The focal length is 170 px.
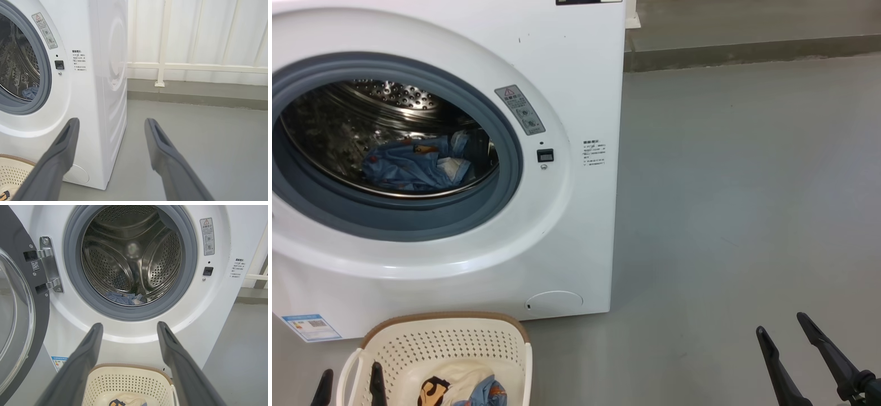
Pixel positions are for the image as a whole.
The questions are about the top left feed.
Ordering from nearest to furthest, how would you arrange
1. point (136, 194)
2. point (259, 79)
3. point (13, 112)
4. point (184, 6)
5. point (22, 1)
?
point (22, 1) → point (13, 112) → point (136, 194) → point (184, 6) → point (259, 79)

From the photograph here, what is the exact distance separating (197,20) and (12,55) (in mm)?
1012

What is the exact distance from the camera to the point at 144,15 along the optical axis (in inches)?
40.34

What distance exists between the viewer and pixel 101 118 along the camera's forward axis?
43.2 cm

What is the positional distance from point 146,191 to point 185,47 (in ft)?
2.918

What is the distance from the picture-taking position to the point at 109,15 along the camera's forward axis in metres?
0.406

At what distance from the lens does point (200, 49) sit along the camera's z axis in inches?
43.74

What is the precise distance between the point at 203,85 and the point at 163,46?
408 mm

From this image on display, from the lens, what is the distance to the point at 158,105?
3.523 ft

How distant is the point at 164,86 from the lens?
117.2 cm

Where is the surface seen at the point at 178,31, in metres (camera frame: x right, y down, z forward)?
(0.277, -0.434, 1.069)

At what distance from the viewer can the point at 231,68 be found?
107.6 cm

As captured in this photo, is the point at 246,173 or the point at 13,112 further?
the point at 246,173

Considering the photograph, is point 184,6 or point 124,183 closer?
point 124,183

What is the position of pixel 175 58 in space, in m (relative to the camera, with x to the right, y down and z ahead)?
(0.270, -0.283, 1.146)

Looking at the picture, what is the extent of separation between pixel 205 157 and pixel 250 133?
30.7 cm

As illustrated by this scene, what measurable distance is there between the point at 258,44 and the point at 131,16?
30.52 inches

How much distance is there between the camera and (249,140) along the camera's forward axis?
2.725 ft

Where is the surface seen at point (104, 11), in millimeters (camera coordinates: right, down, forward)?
(-67, -208, 370)

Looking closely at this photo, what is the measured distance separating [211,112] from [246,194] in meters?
0.502

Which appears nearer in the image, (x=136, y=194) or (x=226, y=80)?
(x=136, y=194)

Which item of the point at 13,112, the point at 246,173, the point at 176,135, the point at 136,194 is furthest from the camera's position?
the point at 176,135

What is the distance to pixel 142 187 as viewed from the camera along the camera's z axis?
59.2 cm
